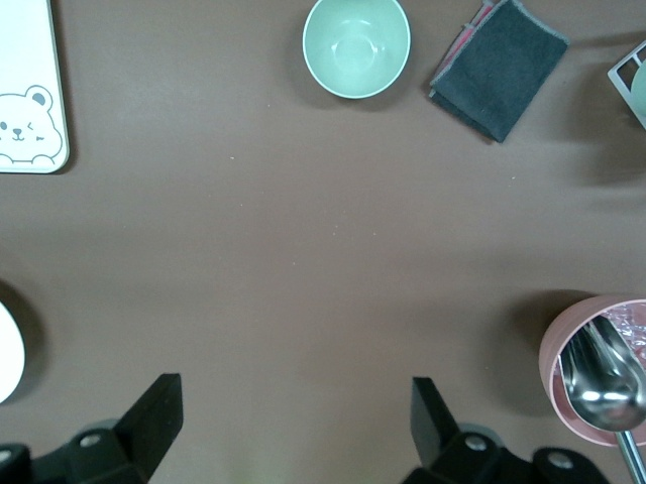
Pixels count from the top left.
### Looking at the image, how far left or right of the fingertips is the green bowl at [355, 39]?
5.1cm to the right

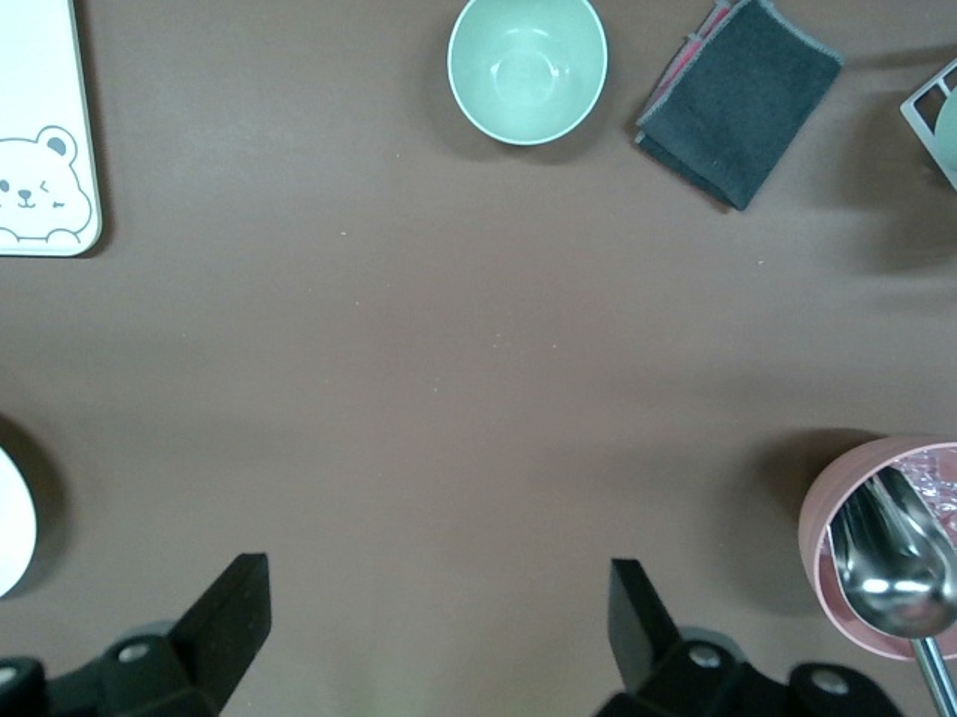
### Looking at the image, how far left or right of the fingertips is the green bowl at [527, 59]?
5.1cm to the right

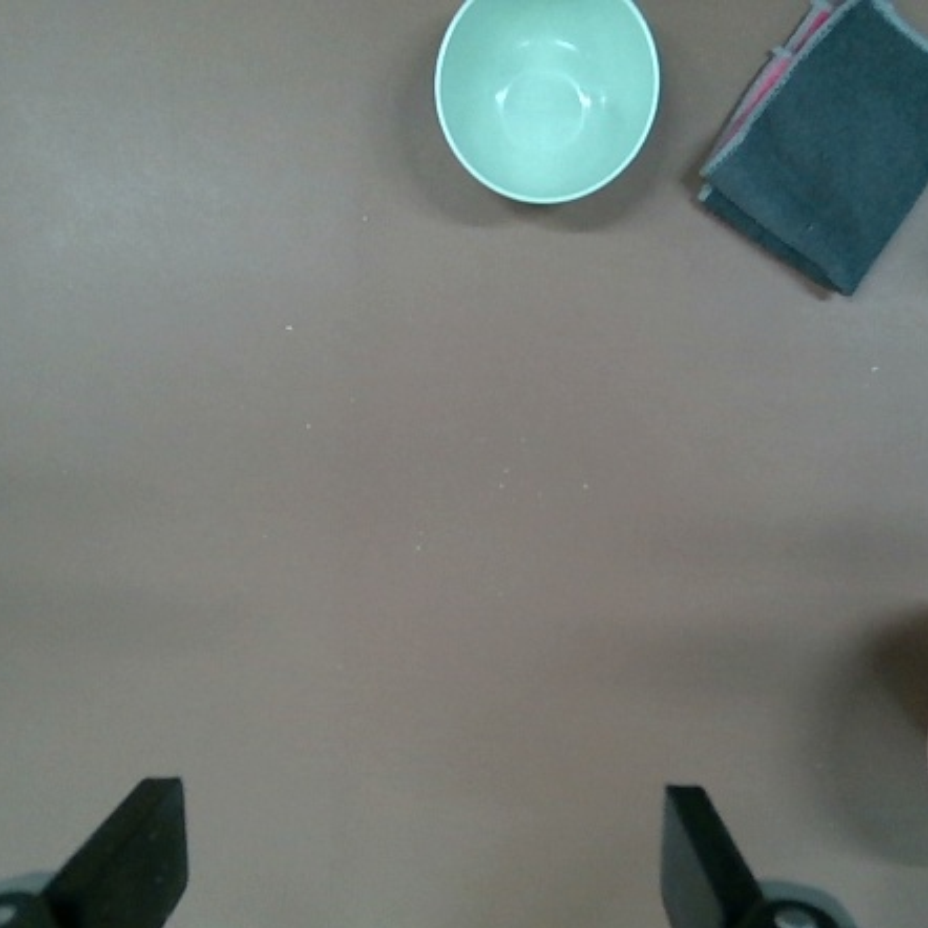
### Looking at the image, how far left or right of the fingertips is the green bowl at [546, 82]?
5.1cm to the right

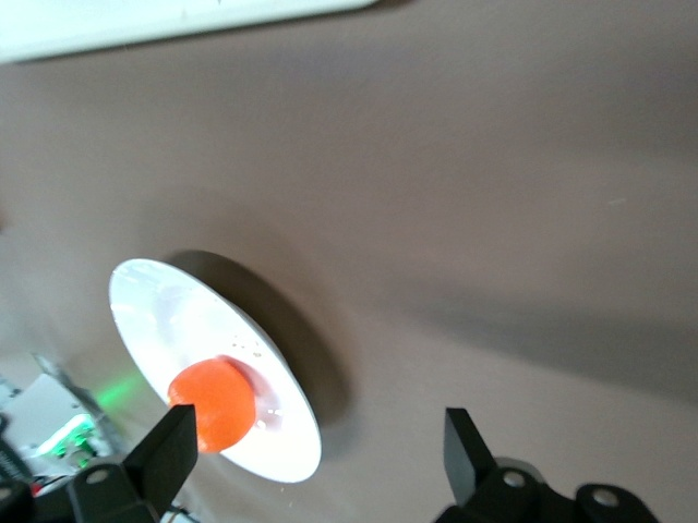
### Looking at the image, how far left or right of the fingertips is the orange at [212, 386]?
9.6cm to the left

